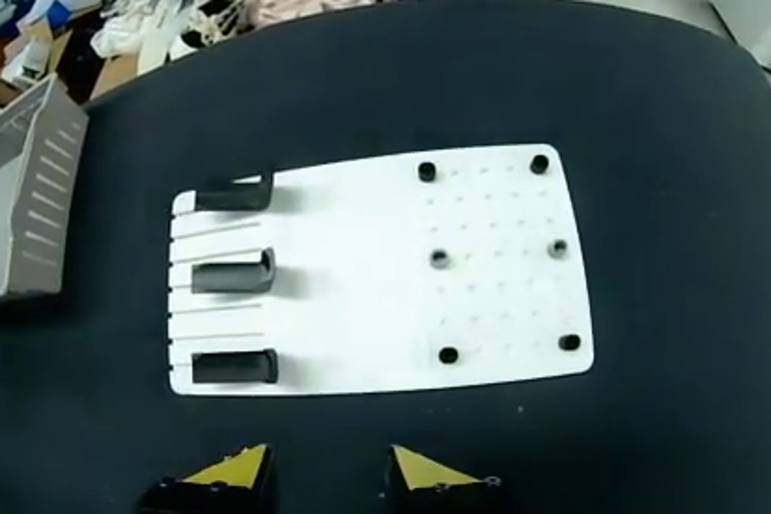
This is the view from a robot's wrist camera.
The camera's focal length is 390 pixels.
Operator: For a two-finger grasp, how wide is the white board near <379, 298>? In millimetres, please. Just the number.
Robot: 159
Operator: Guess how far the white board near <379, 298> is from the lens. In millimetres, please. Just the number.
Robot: 251
